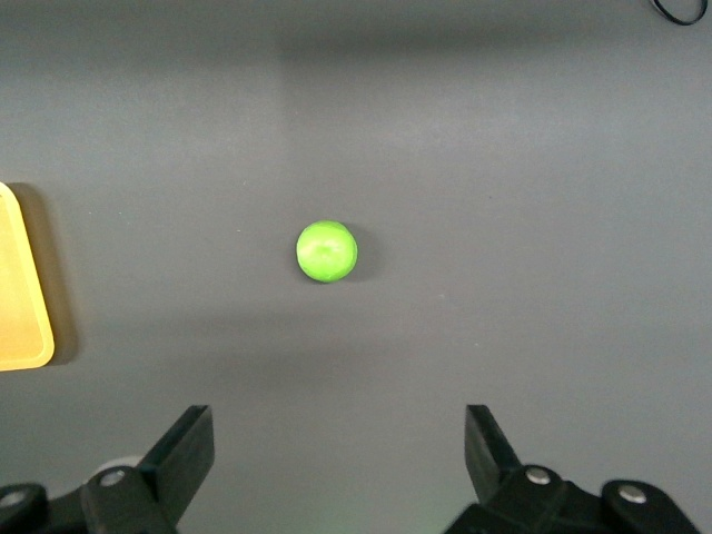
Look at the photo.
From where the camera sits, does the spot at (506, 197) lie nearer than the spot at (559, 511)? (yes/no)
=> No
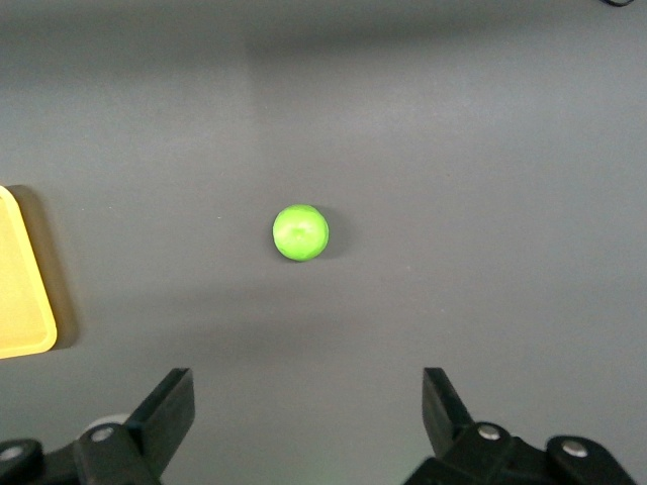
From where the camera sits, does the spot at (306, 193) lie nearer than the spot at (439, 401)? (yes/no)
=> No
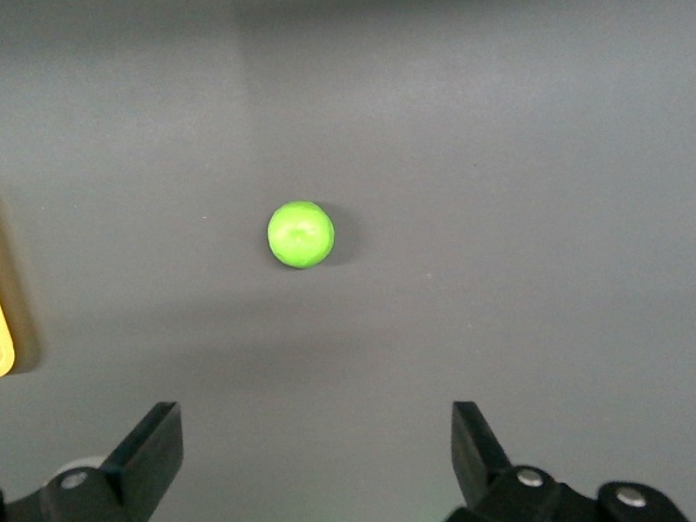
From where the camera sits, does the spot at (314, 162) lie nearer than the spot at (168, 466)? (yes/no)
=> No
